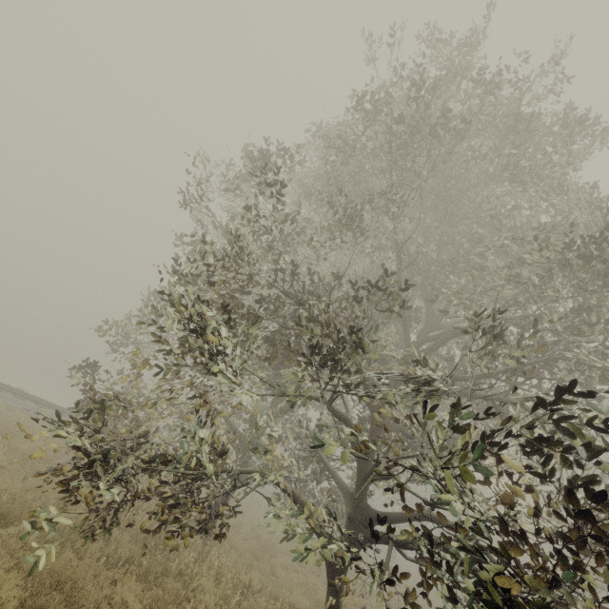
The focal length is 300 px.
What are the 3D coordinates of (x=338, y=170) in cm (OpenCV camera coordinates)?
(101, -398, 907)

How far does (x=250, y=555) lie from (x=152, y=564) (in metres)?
5.96

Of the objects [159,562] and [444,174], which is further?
[444,174]

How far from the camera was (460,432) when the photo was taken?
124 inches

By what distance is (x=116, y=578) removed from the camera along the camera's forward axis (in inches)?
219

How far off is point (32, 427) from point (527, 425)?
16.1m

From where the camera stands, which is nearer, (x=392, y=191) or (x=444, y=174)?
(x=392, y=191)

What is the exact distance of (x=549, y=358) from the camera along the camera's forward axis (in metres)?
6.54

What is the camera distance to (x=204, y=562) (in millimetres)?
8305

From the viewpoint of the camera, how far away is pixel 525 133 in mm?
7129

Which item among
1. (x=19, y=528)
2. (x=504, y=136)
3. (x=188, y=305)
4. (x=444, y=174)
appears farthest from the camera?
(x=444, y=174)

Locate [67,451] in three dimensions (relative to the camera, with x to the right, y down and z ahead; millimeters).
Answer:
(-3108, 1925, 3986)

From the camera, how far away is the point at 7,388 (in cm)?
1620

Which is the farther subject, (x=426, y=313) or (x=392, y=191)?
(x=426, y=313)

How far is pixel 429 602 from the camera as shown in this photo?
5129mm

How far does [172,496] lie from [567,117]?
12.9m

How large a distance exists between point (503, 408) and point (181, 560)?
9311 mm

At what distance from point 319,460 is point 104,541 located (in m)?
5.93

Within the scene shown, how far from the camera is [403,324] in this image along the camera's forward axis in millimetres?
8617

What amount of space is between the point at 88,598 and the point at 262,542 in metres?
10.4

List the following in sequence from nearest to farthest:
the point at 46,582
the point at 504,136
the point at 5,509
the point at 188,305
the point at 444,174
1. the point at 188,305
2. the point at 46,582
3. the point at 5,509
4. the point at 504,136
5. the point at 444,174

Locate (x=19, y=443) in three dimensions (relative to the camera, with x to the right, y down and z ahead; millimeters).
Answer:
(-9827, 4807, 10500)
